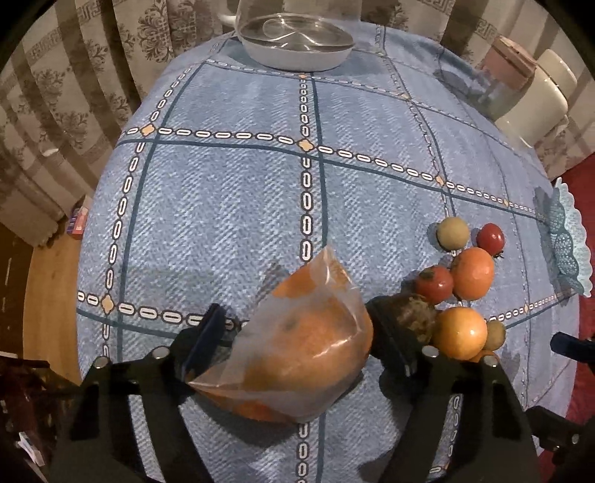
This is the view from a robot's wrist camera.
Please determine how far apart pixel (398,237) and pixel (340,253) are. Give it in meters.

0.048

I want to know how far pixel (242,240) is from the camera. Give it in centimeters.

13.4

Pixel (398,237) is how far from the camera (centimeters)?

15.3

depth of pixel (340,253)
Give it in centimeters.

14.2

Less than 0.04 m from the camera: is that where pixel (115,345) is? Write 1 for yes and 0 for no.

0

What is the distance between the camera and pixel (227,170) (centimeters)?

14.4

